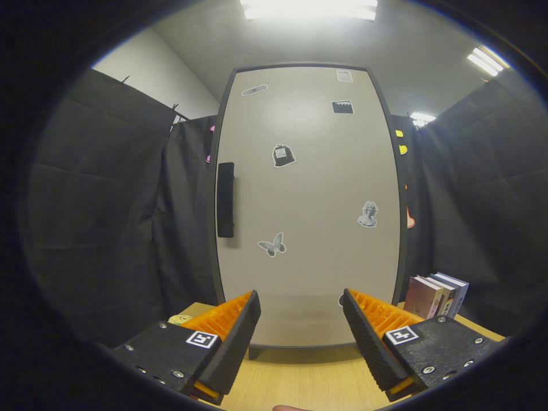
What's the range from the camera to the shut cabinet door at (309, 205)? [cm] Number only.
28.7
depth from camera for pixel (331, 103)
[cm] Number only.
29.6
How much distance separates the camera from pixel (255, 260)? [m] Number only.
0.295
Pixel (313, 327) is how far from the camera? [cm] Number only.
27.7
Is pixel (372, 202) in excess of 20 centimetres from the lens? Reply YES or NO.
YES
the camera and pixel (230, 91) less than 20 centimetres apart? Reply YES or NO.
NO
